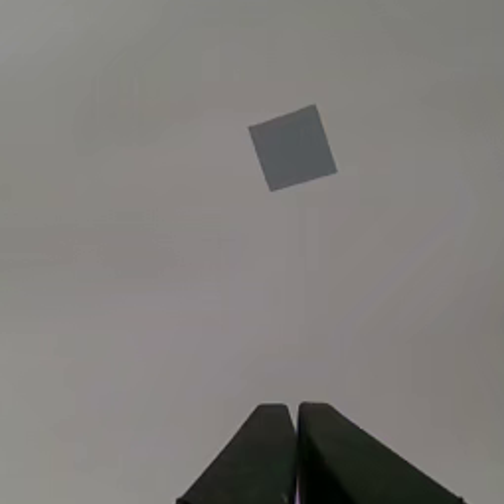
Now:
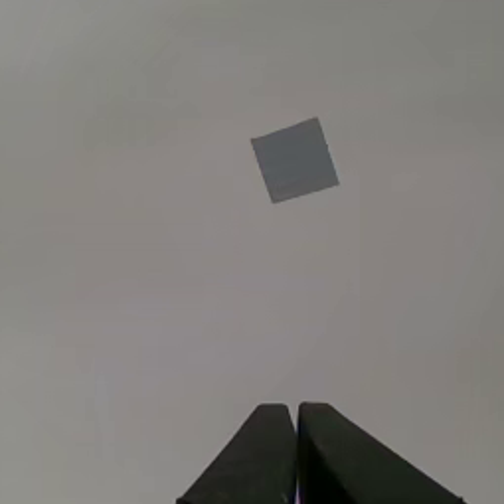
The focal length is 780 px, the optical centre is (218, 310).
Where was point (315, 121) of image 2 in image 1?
[313, 109]
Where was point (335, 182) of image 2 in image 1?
[332, 171]
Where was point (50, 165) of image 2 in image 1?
[46, 154]
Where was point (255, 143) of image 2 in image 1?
[253, 131]
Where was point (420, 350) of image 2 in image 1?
[417, 339]
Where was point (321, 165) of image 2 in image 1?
[318, 153]
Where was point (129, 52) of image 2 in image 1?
[125, 41]
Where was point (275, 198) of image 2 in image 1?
[273, 187]
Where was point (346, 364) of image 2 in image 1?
[344, 353]
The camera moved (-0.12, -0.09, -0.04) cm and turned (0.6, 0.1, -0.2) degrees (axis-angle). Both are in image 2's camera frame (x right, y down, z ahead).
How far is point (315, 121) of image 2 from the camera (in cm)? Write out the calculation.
In image 1: (313, 109)
Lens distortion: small
Corrected for the turn = (313, 109) rotated by (-0.6, -0.1, 0.2) degrees = (312, 118)
Shift in x = 312 - 315 = -3 px, too small to triangulate
Estimated depth ~ 25.5 cm
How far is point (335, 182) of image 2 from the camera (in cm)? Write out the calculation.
In image 1: (332, 171)
Lens distortion: small
Corrected for the turn = (332, 171) rotated by (-0.6, -0.1, 0.2) degrees = (331, 180)
Shift in x = 331 - 335 = -4 px, too small to triangulate
Estimated depth ~ 25.2 cm
